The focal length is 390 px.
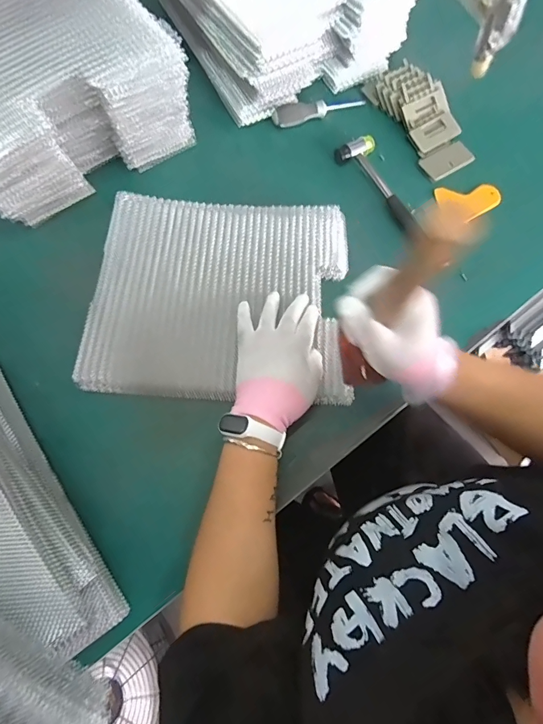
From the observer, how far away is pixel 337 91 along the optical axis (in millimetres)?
646

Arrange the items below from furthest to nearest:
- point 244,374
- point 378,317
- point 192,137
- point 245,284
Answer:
point 192,137 > point 245,284 > point 244,374 > point 378,317

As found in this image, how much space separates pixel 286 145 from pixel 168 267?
296 millimetres

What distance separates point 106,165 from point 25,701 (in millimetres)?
634

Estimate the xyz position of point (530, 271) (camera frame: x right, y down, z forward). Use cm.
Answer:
(47.3, -16.6, 70.6)

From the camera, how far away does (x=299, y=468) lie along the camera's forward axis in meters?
0.45

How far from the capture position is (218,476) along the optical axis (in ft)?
1.32

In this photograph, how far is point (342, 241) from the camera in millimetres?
544

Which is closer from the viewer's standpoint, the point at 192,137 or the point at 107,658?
the point at 192,137

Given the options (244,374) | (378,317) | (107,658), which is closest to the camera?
(378,317)

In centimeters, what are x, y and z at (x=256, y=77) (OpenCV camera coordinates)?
(-2.0, -39.8, 54.0)

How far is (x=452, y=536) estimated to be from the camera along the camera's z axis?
292 mm

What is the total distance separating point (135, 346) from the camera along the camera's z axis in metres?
0.48

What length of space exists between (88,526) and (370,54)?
792 millimetres

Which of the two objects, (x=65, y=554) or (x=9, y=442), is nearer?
(x=65, y=554)

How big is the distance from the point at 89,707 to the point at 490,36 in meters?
0.52

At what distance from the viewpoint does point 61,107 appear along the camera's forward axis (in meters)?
0.46

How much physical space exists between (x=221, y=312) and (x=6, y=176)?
0.29 meters

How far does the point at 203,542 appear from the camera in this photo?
38.1 centimetres

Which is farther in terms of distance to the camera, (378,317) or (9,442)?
(9,442)

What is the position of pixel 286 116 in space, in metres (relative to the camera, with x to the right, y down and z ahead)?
(0.023, -0.382, 0.602)

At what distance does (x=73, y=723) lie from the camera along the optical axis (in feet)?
0.88

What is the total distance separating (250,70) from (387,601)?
25.30 inches
